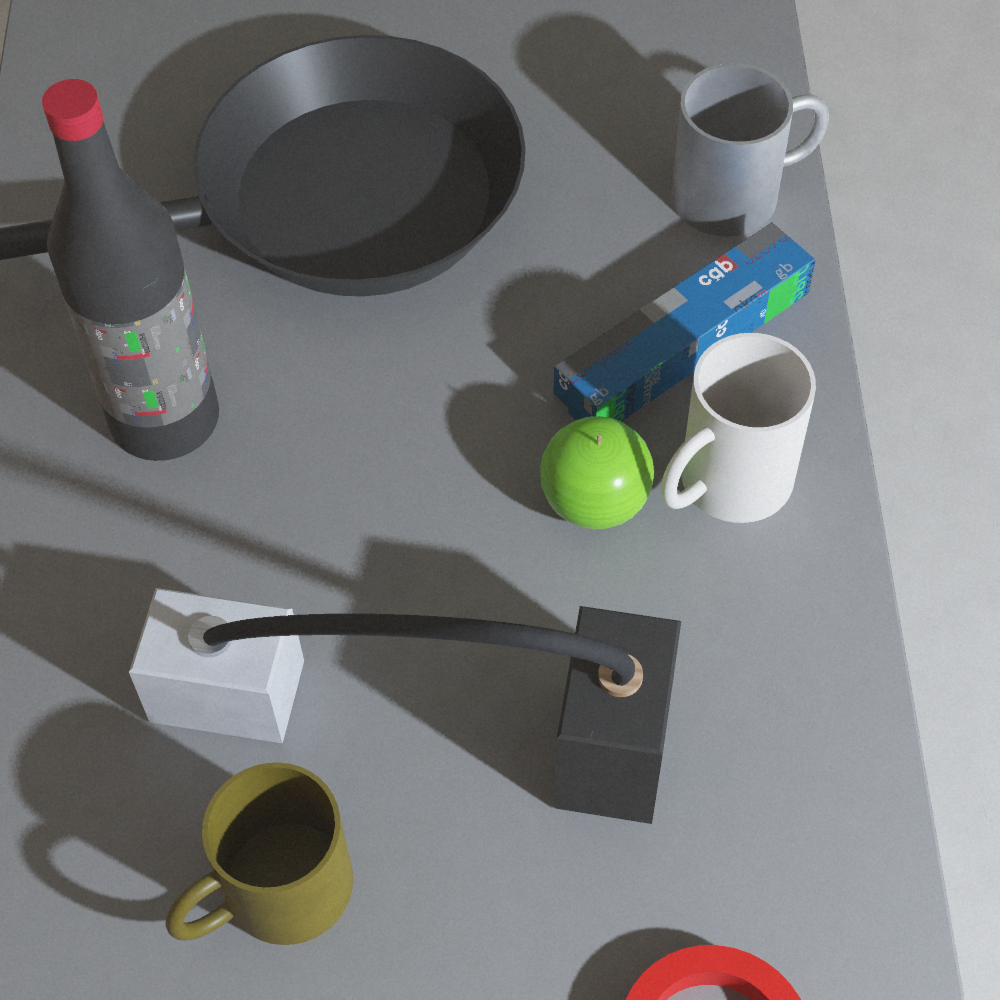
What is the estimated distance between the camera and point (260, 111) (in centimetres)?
135.8

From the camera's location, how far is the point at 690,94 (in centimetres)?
127.4

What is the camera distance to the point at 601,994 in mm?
1021

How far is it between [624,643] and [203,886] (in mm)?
268

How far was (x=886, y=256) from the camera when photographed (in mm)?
2188

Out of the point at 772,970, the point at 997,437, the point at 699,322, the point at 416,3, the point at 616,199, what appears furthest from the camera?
the point at 997,437

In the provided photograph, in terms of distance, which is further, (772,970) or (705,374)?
(705,374)

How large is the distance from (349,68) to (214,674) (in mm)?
541

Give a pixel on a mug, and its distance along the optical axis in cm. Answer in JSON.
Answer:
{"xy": [271, 849], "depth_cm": 106.5}

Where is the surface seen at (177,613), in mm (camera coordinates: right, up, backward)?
(-192, -67, -1072)

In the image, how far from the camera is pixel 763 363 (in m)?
1.155

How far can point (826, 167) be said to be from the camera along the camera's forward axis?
226.6cm

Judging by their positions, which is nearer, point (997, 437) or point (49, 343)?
point (49, 343)

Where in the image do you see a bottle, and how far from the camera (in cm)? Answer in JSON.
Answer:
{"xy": [126, 289], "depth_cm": 106.5}

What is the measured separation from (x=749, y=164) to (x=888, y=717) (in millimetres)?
399

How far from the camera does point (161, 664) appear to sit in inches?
41.50

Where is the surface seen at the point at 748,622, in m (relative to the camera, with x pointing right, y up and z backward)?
(0.158, -0.078, -1.146)

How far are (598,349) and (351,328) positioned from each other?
0.183 metres

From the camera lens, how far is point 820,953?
1.032 m
